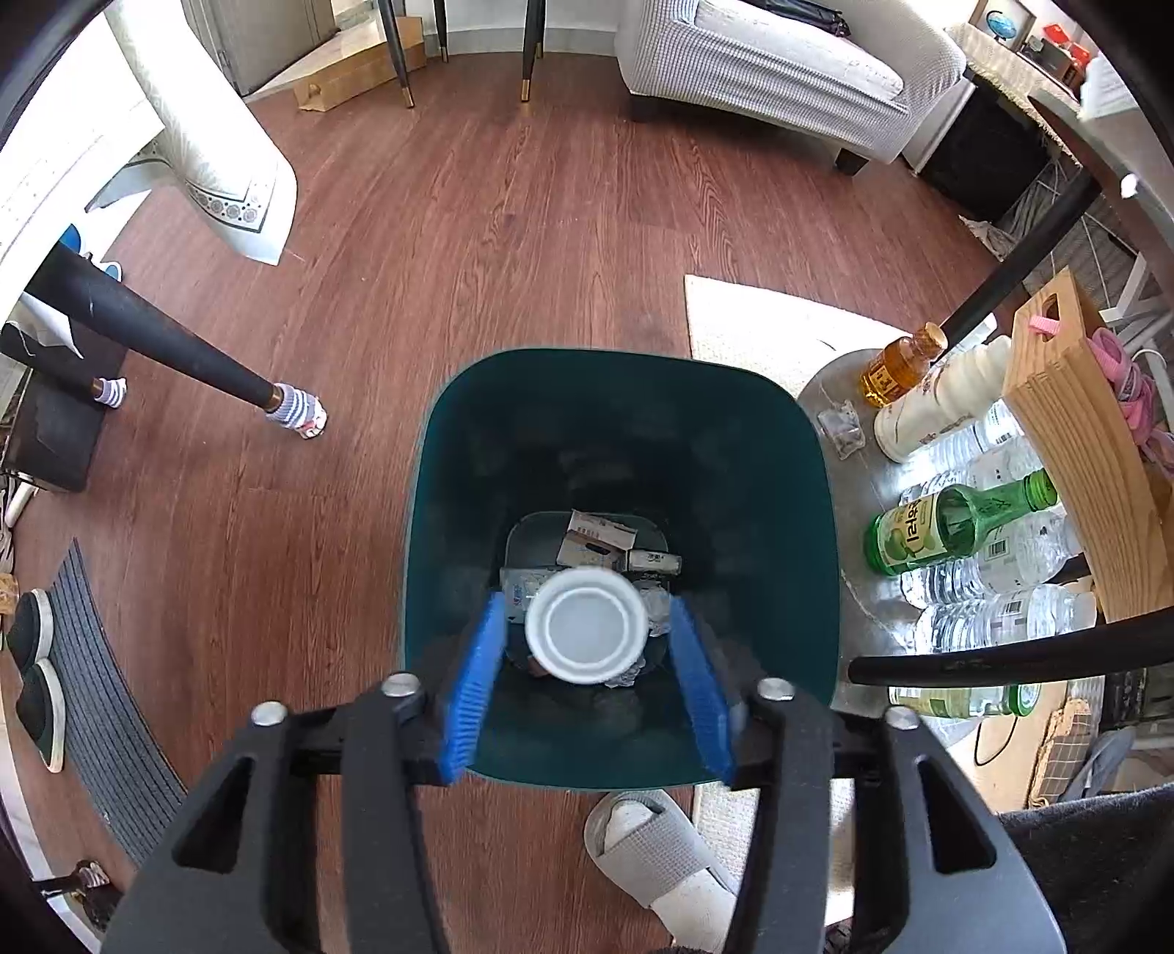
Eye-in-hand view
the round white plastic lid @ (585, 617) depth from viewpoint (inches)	4.9
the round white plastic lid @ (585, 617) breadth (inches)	1.4
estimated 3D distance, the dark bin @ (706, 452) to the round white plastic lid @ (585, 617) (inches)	9.3
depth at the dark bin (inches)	13.0
